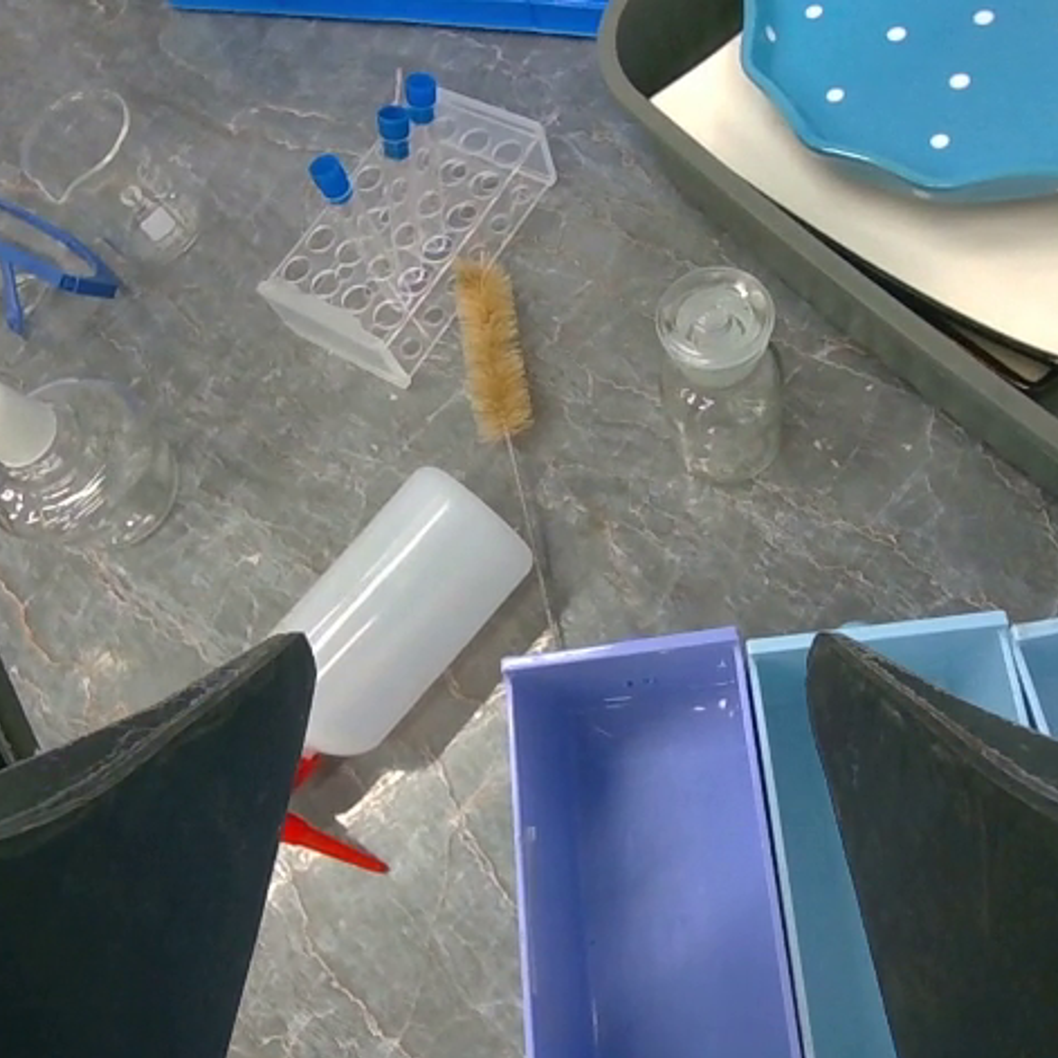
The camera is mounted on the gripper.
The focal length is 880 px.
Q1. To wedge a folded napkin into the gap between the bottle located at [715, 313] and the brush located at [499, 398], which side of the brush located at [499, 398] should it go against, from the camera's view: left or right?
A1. right

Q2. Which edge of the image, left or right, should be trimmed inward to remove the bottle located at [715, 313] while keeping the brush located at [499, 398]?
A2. right

